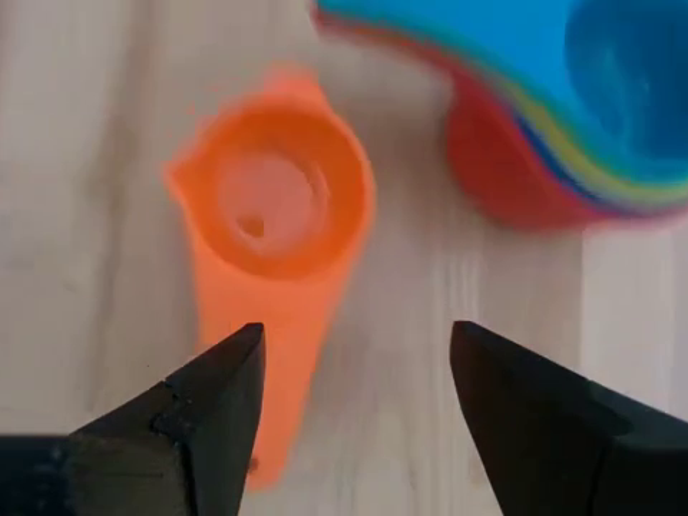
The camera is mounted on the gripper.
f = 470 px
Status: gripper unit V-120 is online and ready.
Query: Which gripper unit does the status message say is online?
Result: The status message says gripper unit V-120 is online.
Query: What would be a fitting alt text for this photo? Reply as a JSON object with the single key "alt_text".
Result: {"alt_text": "An orange measuring scoop and a stack of colourful scoops on a pale wooden surface, seen between two black gripper fingers"}
Query: What's the depth of the spot at (247, 295) in this frame in mm?
Result: 140
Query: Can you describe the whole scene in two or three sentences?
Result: The camera looks down on a pale wood-grain surface where an orange scoop with a long handle lies on the left. A nested stack of scoops with a blue one on top and a red one at the bottom sits at the upper right. Two black gripper fingers reach in from the lower corners, and the picture is a little blurry.
Query: Give me the range from the camera to the spot at (222, 205). Use mm.
Result: 153
Query: I want to know how far the orange cup at (268, 194) is from the camera. Use mm.
Result: 164
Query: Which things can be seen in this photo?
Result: In view are an orange measuring scoop, a nested stack of colourful scoops, a pale wood-grain surface and two black gripper fingers.
